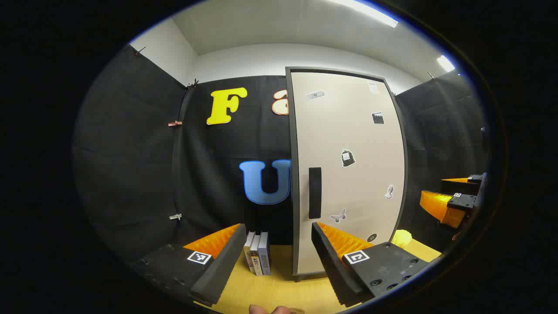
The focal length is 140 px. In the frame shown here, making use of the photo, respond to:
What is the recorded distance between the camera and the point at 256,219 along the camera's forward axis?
2.579 feet

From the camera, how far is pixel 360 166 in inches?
12.98

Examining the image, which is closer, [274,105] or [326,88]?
[326,88]

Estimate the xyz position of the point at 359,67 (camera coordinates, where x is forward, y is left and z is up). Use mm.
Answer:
(880, -786, 987)

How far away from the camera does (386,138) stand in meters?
0.33

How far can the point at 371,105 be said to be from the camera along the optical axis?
13.35 inches

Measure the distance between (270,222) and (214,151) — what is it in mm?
611

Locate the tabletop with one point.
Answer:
(279, 288)

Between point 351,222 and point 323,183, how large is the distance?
0.17m

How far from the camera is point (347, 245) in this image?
8.3cm

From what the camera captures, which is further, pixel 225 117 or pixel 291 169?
pixel 225 117

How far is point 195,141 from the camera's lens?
79.6 centimetres

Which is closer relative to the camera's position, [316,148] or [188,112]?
[316,148]

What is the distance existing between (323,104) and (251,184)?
2.073 ft

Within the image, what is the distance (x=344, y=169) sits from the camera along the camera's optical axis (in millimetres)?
332

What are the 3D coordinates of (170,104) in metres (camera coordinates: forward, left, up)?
(0.689, 0.749, 0.431)

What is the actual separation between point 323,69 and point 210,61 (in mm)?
1164

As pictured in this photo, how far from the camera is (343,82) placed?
35.1cm
